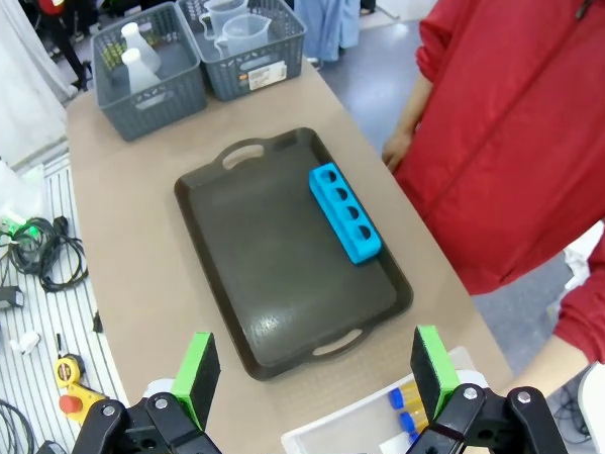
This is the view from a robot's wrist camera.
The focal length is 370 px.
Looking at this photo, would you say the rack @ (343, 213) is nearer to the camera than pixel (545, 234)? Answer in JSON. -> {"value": false}
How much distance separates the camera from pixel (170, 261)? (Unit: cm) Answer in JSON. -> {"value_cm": 61.3}
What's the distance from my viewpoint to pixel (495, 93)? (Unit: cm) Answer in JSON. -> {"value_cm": 43.1}
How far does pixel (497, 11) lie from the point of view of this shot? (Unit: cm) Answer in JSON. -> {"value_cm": 38.2}
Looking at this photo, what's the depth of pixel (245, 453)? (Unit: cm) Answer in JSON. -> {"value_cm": 48.3}
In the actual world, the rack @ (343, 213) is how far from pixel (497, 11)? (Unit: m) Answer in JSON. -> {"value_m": 0.388}
